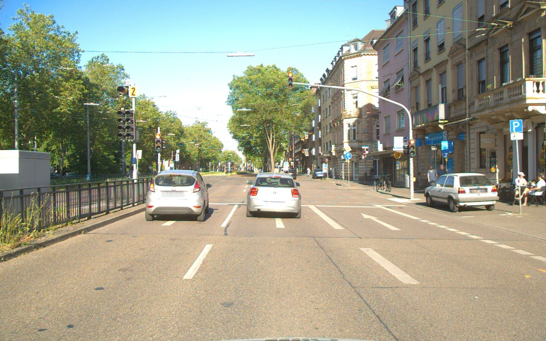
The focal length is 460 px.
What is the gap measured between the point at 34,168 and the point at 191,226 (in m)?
4.08

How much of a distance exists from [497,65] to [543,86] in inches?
166

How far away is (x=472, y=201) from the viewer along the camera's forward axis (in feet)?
56.7

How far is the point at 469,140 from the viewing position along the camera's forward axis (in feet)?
83.8

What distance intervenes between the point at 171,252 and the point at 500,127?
19099 mm

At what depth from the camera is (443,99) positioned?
2951 cm

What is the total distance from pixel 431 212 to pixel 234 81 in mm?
61186

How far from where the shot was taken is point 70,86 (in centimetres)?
5042

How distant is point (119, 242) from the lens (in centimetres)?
938

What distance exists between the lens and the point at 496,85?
73.1 feet

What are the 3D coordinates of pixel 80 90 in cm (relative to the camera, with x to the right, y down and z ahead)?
(-2179, -816, 5068)

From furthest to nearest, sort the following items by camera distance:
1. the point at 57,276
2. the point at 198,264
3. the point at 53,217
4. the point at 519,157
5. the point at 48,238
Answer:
the point at 519,157
the point at 53,217
the point at 48,238
the point at 198,264
the point at 57,276

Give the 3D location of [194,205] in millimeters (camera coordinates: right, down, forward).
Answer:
(-2316, 1011, 12896)

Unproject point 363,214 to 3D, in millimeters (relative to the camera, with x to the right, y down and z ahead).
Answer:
(3114, 1624, 16555)

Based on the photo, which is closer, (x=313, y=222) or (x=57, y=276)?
(x=57, y=276)

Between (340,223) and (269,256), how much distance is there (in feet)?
19.5

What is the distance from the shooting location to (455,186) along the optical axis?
57.9 ft

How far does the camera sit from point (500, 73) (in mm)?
22215

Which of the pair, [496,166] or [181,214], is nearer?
[181,214]

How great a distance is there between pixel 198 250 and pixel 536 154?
17.0 m

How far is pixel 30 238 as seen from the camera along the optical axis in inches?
339

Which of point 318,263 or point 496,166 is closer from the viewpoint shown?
point 318,263

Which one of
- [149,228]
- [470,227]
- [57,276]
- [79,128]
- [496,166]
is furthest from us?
[79,128]
